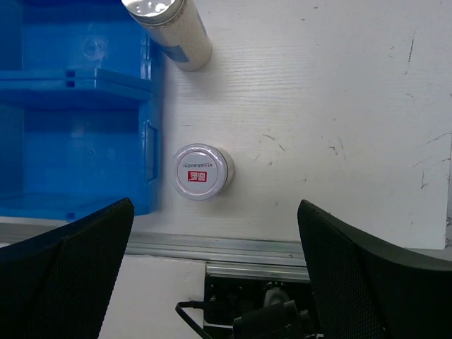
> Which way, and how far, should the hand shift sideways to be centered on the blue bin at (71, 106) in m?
0.208 meters left
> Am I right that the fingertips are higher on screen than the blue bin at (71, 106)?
No
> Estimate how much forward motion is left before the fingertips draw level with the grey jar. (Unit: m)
About 0.104 meters
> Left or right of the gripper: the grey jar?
Left
